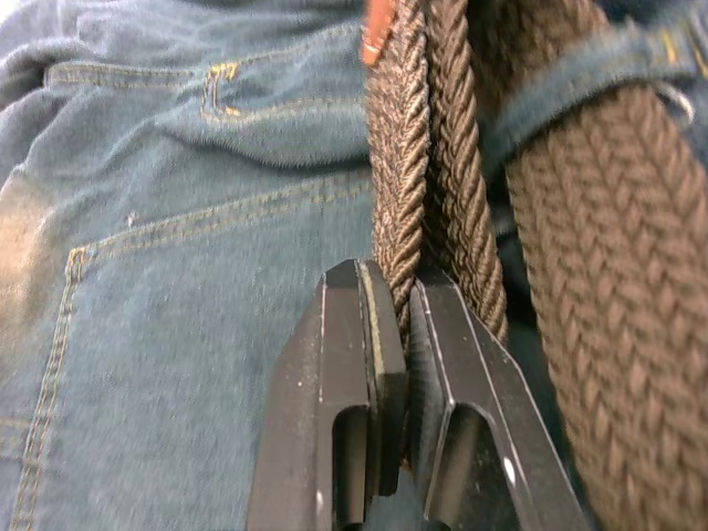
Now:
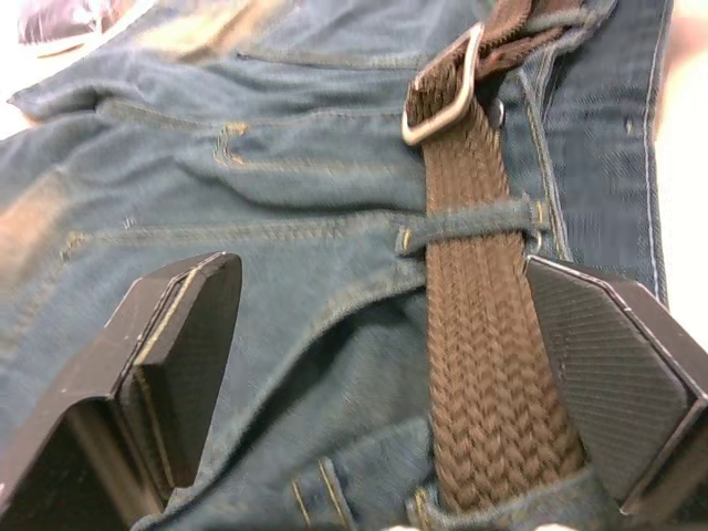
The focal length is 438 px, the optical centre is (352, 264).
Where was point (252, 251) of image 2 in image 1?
[299, 224]
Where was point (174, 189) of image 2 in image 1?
[169, 164]
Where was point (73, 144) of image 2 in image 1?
[32, 134]
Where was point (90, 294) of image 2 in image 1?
[116, 320]
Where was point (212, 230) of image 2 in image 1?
[237, 207]
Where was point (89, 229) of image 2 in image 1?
[89, 238]
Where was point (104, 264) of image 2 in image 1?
[119, 279]
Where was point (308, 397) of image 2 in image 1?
hidden
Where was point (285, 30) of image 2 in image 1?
out of view
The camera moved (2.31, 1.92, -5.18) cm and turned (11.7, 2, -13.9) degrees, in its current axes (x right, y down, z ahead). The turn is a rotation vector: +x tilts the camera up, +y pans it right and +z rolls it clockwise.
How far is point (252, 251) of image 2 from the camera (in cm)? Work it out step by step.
In image 1: (299, 224)
Lens distortion: small
With the camera's turn undone = (299, 224) rotated by (-11.7, -2, 13.9) degrees = (284, 299)
Disparity in y = 299 − 251 = 48 px
Pixels from centre = 299 − 264 = 35 px
Depth = (focal length × move down − pixels from centre × move ahead) ÷ disparity = (438 × 1.92 − 35 × (-5.18)) ÷ 48 = (840.96 − (-181.3)) ÷ 48 = 1022.26 ÷ 48 = 21.3 cm
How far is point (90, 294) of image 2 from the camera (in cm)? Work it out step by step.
In image 1: (116, 320)
Lens distortion: small
With the camera's turn undone = (116, 320) rotated by (-11.7, -2, 13.9) degrees = (69, 351)
Disparity in y = 351 − 294 = 57 px
Pixels from centre = 351 − 264 = 87 px
Depth = (focal length × move down − pixels from centre × move ahead) ÷ disparity = (438 × 1.92 − 87 × (-5.18)) ÷ 57 = (840.96 − (-450.66)) ÷ 57 = 1291.62 ÷ 57 = 22.7 cm
